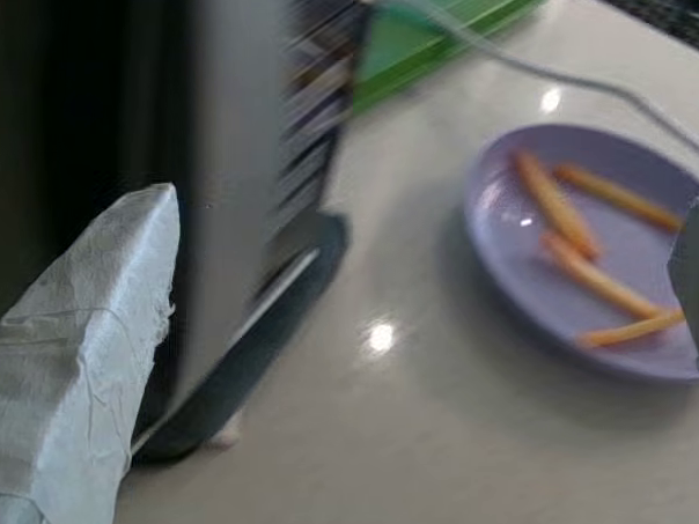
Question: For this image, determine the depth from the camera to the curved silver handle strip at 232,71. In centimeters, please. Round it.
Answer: The curved silver handle strip at 232,71 sits about 16 centimeters away.

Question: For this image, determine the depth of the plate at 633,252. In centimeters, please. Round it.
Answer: The plate at 633,252 sits about 48 centimeters away.

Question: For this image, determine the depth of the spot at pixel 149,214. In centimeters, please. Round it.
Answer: The spot at pixel 149,214 sits about 12 centimeters away.

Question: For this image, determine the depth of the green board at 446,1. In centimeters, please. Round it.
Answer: The green board at 446,1 sits about 60 centimeters away.

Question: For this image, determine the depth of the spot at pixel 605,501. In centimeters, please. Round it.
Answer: The spot at pixel 605,501 sits about 36 centimeters away.

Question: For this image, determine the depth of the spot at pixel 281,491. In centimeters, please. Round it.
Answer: The spot at pixel 281,491 sits about 33 centimeters away.

